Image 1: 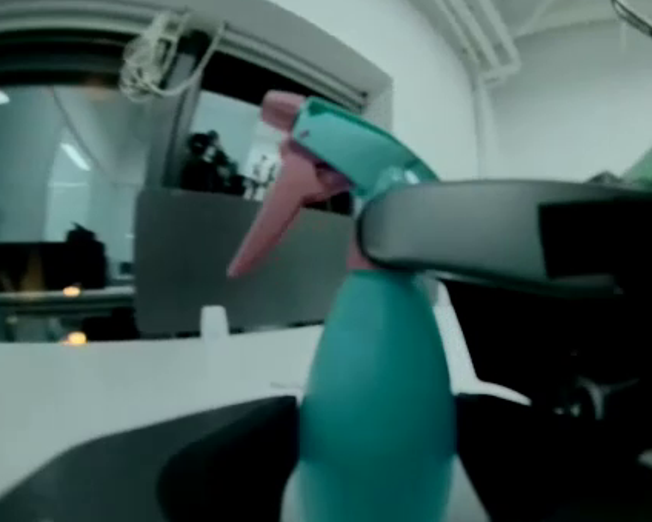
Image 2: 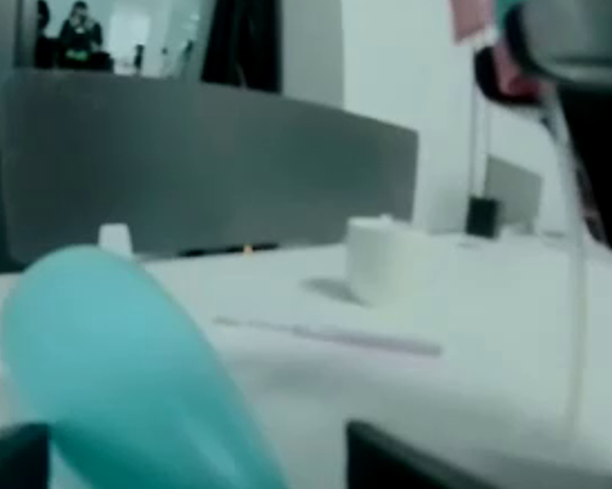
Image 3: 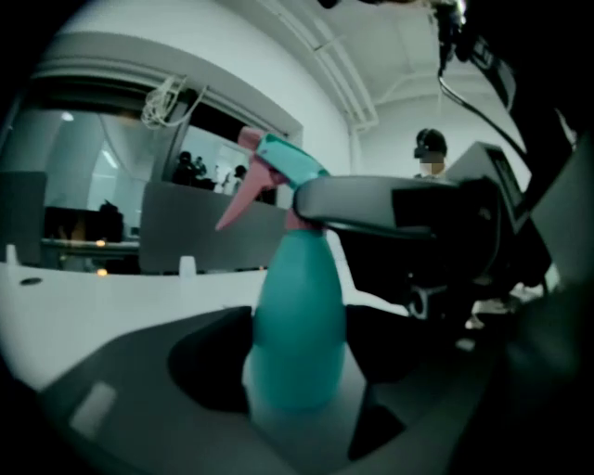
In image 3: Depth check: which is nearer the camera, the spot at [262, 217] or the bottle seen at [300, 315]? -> the bottle seen at [300, 315]
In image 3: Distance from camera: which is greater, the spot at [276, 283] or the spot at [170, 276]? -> the spot at [170, 276]
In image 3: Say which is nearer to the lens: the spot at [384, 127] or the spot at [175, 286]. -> the spot at [175, 286]
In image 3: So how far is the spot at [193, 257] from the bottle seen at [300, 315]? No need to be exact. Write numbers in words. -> four hundred three millimetres
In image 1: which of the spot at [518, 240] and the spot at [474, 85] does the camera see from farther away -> the spot at [474, 85]
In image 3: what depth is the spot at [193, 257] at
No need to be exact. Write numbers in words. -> three hundred thirty-seven millimetres
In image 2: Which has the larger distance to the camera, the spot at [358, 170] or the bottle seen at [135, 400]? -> the spot at [358, 170]
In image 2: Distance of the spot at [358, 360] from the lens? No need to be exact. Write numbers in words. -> two hundred thirty-three millimetres
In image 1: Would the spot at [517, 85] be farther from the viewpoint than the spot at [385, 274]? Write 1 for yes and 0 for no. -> 1
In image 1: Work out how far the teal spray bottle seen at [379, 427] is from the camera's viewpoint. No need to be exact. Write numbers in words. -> fifty-nine millimetres
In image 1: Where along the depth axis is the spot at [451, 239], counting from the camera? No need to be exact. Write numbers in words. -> sixty-seven millimetres
